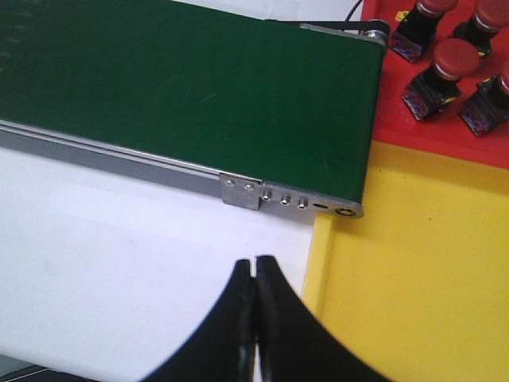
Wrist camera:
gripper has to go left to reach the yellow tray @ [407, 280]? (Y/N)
N
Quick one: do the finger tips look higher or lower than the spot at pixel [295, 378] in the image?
In the image, the finger tips appear higher than the spot at pixel [295, 378].
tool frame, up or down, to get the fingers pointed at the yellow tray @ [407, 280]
For pointing at the yellow tray @ [407, 280], the required vertical shift in the gripper frame is down.
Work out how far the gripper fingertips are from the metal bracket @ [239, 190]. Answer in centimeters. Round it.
Around 20 cm, I'd say.
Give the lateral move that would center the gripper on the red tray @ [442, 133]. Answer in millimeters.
Around 183 mm to the right.
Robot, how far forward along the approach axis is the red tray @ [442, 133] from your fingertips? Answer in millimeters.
286 mm in the pointing direction.
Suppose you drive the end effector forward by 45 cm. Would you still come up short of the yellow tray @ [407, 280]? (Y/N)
N
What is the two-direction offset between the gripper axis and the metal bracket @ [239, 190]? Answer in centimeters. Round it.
You'd move 1 cm to the left and 5 cm down.
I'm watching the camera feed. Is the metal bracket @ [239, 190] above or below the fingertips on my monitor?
The metal bracket @ [239, 190] appears above the fingertips in the photo.
